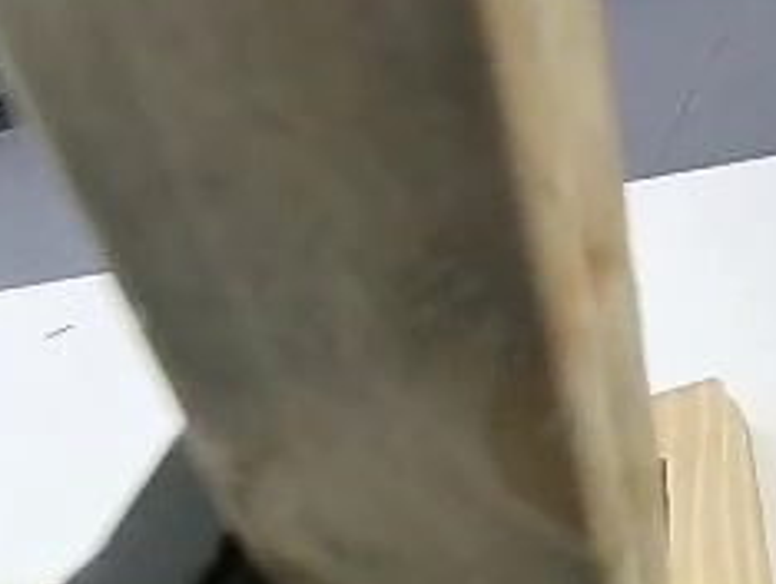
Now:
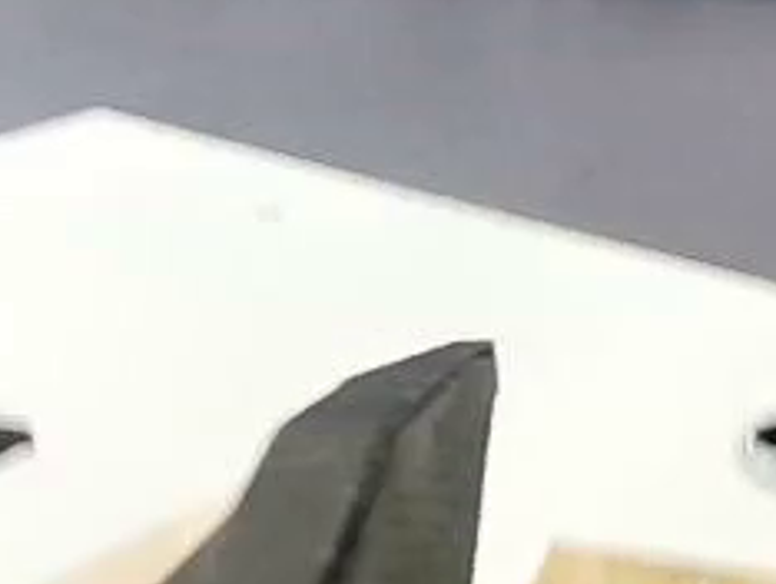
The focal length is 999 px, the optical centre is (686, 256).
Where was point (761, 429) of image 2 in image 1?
hidden
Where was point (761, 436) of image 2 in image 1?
hidden
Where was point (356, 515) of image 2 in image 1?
on the gripper
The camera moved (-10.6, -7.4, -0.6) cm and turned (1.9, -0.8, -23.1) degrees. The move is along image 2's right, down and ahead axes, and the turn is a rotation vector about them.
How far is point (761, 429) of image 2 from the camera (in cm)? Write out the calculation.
Match in image 1: hidden, so can't triangulate
Depth by eye ≈ 45.8 cm
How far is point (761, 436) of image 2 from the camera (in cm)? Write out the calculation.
Match in image 1: hidden, so can't triangulate
Depth by eye ≈ 45.6 cm
